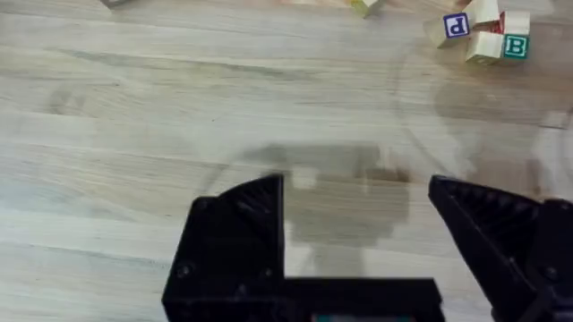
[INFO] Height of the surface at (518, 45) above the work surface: 1.2 inches
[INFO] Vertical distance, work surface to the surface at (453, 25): 1.2 inches
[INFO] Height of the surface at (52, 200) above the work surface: 0.0 inches
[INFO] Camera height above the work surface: 17.0 inches
